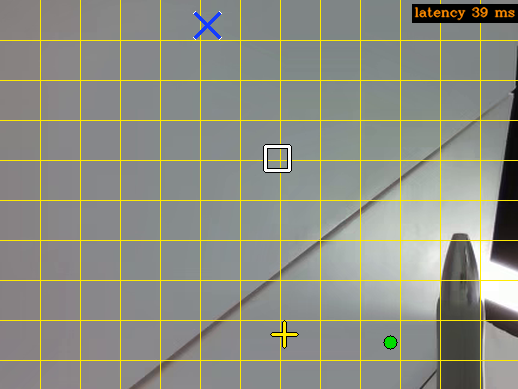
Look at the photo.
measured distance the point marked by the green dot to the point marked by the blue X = 55 centimetres
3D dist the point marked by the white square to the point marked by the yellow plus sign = 19 centimetres
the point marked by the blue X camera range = 50 centimetres
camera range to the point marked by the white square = 60 centimetres
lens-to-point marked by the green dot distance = 91 centimetres
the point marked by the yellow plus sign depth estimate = 70 centimetres
